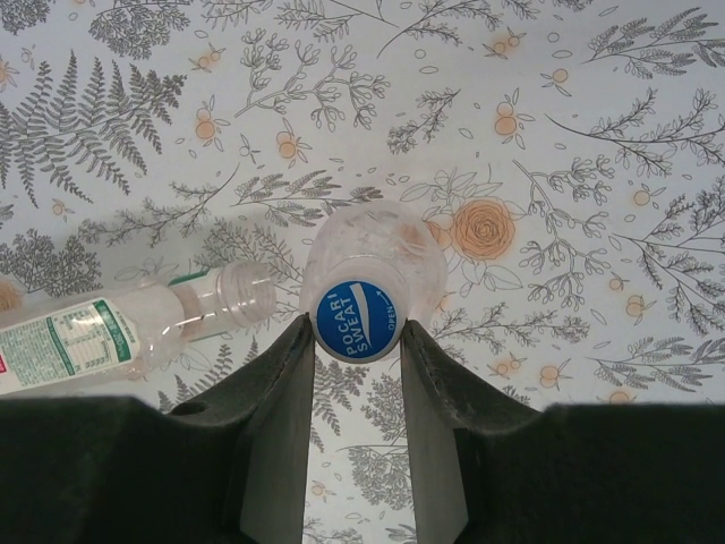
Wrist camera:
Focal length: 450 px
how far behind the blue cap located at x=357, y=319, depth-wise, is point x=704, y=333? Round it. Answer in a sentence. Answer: Relative to the camera, point x=704, y=333 is deeper than the blue cap located at x=357, y=319 by 15 cm.
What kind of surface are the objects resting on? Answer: They are on a pale surface printed with leaves, branches and orange flowers.
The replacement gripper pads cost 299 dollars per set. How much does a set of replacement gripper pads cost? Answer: A set of replacement gripper pads costs 299 dollars.
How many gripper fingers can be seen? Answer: Two
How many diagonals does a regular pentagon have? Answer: A regular pentagon has five diagonals.
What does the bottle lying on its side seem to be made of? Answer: Clear plastic
